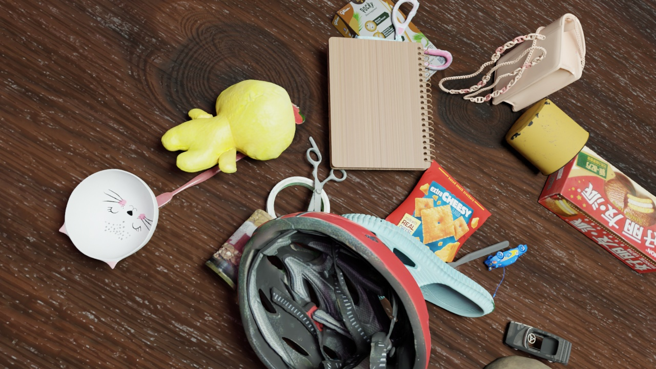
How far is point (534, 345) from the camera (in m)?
0.702
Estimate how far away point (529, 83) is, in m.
0.722
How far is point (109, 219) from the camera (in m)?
0.588
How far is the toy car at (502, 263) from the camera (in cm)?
75.4
